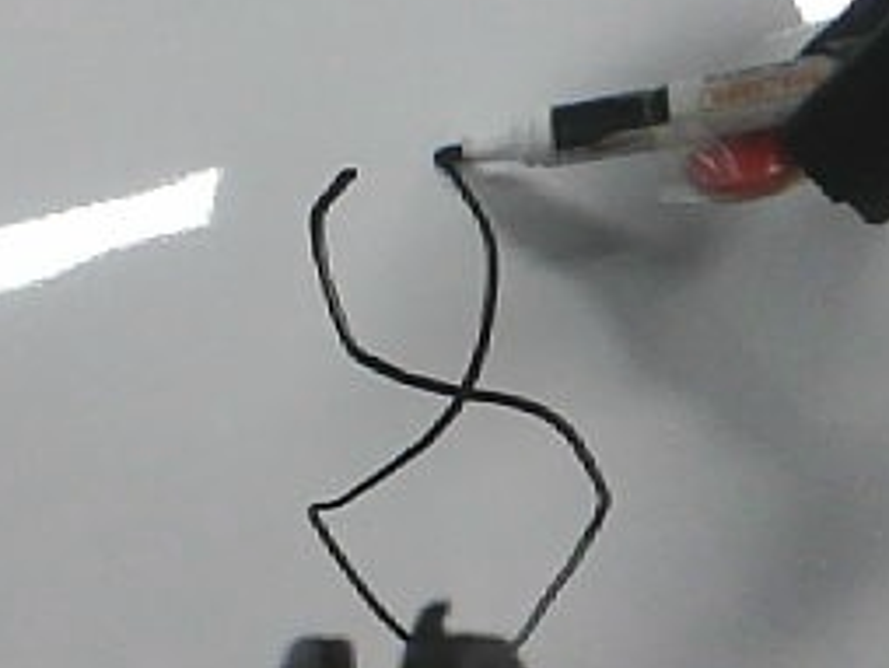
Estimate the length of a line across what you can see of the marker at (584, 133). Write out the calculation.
True span ≈ 9.1 cm
Endpoints: (439, 162), (813, 88)
Span in the image = √((813 - 439)² + (162 - 88)²) = 381 px
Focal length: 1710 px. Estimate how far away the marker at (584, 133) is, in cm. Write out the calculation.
Depth = focal length × true span / span in the image = 1710 × 9.1 / 381 = 40.8 cm
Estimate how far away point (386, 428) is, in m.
0.41
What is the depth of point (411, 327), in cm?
41.5
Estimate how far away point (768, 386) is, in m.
0.45
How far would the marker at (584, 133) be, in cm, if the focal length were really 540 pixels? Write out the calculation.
Depth = focal length × true span / span in the image = 540 × 9.1 / 381 = 12.9 cm
